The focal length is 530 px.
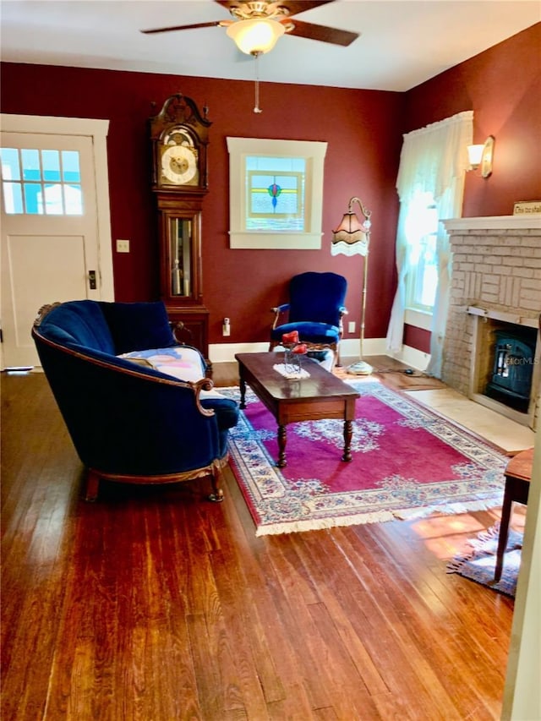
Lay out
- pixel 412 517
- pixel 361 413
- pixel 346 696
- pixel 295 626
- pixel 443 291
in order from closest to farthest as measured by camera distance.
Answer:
1. pixel 346 696
2. pixel 295 626
3. pixel 412 517
4. pixel 361 413
5. pixel 443 291

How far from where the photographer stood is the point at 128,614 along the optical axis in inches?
75.3

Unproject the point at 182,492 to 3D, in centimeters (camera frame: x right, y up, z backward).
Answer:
(-47, -71, -285)

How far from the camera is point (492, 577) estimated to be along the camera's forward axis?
2.12 m

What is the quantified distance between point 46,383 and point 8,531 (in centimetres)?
251

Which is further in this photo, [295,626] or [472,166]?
[472,166]

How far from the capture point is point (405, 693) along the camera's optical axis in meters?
1.59

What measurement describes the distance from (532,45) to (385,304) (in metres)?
2.83

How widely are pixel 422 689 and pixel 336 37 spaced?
3.23 metres

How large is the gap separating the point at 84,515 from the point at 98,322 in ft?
4.57

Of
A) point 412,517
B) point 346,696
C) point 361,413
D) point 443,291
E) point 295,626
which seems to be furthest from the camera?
point 443,291

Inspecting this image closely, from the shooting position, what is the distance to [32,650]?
1.74 meters

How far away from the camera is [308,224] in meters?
5.61

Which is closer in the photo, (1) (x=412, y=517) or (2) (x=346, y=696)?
(2) (x=346, y=696)

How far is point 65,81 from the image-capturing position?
15.6 ft

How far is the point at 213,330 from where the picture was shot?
5.60m

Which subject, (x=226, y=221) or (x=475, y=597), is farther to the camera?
(x=226, y=221)

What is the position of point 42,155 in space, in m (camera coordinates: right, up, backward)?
(-2.08, 1.87, -4.86)

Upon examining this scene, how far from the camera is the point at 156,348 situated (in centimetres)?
388

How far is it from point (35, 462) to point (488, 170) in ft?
13.0

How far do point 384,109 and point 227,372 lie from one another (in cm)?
319

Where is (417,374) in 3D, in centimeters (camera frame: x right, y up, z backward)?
(143, -14, -517)

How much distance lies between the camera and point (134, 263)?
206 inches
